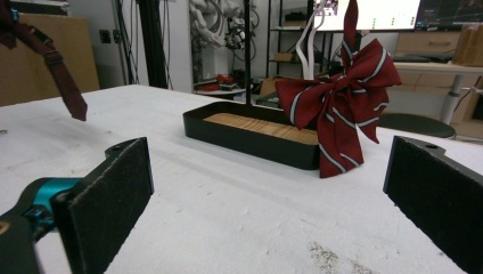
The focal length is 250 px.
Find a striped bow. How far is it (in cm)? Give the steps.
Location: (343, 99)
Opposite edges: (291, 119), (392, 62)
Size in pixels = sqrt((392 - 291)^2 + (119 - 62)^2) = 116 px
Physical size: about 12.4 cm
Distance = focal length * physical size / size in pixels = 250 * 12.4 / 116 = 26.7 cm
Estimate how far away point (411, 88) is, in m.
1.686
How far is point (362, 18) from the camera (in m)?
1.486
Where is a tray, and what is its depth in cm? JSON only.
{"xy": [242, 119], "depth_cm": 38.6}
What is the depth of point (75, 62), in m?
1.739
